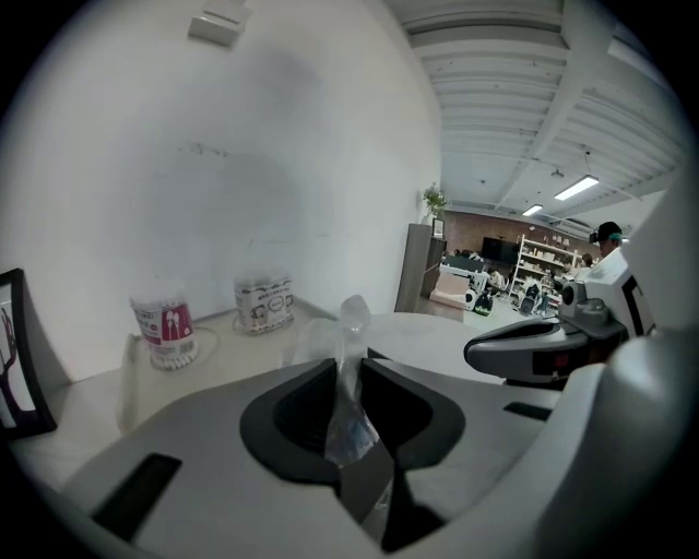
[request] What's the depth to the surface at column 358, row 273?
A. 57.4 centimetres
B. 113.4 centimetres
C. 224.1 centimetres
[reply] A
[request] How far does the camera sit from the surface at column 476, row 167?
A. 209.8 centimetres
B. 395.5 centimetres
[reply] A
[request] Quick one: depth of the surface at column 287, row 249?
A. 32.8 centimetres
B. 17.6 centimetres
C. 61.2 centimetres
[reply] A
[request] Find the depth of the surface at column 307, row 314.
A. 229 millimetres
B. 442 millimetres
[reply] A
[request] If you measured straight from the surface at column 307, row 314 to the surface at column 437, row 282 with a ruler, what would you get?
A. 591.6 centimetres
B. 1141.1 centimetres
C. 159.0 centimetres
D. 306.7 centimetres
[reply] C
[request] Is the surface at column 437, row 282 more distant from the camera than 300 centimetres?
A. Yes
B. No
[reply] B
